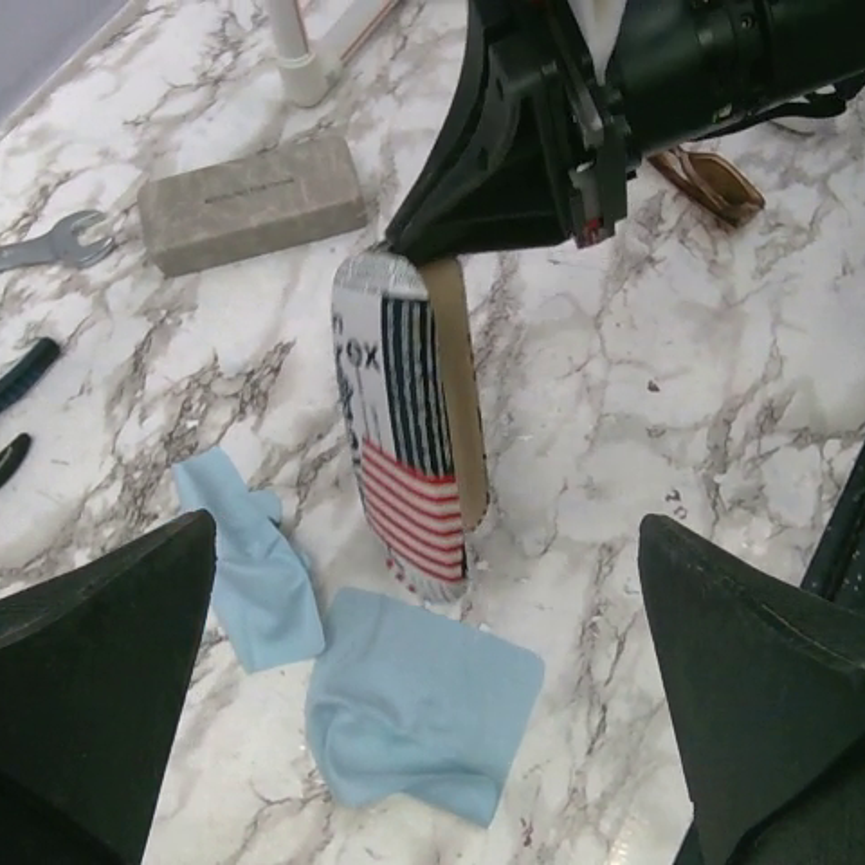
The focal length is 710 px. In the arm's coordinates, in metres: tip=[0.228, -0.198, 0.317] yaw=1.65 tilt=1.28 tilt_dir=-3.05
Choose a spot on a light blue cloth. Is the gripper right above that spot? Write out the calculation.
Light blue cloth: at (422, 698)
Where the gripper would land: (463, 671)
Offset right in the picture ≈ -0.024 m
Offset up in the picture ≈ -0.015 m
Picture right, in the arm's axes = (cos(yaw), sin(yaw)) = (cos(1.65), sin(1.65)) = (-0.079, 0.997)
Picture up, in the arm's axes = (-sin(yaw), cos(yaw)) = (-0.997, -0.079)
Move = offset right × picture right + offset up × picture up = -0.024 × (-0.079, 0.997) + (-0.015) × (-0.997, -0.079) = (0.017, -0.023) m
Goal = tip + move = (0.228, -0.198) + (0.017, -0.023) = (0.245, -0.221) m
Length of the move = √(0.017² + (-0.023)²) = 0.029 m
Lined up (within 0.02 m)? 0.029 ≥ 0.02, so no
